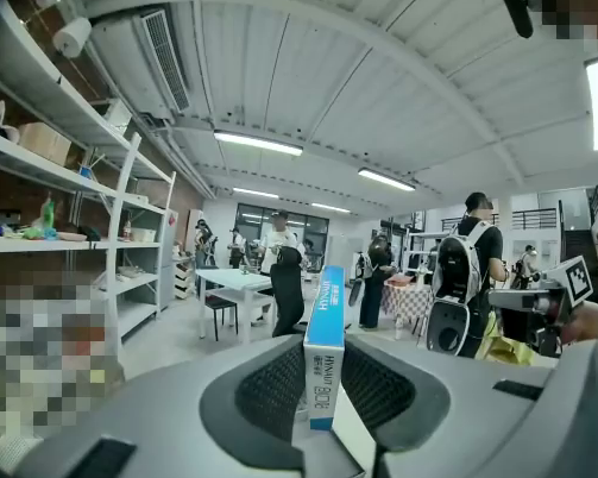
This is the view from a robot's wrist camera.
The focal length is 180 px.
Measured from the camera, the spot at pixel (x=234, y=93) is 1.84 m away.
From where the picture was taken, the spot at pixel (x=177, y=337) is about 1.78 m away.
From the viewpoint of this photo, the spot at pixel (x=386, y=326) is 2.65 m away.
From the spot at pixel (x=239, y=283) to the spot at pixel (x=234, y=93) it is 2.20 m.
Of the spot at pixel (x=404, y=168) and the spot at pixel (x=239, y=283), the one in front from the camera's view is the spot at pixel (x=239, y=283).
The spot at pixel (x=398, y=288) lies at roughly 2.30 m from the camera.
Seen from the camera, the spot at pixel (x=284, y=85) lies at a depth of 1.67 m.
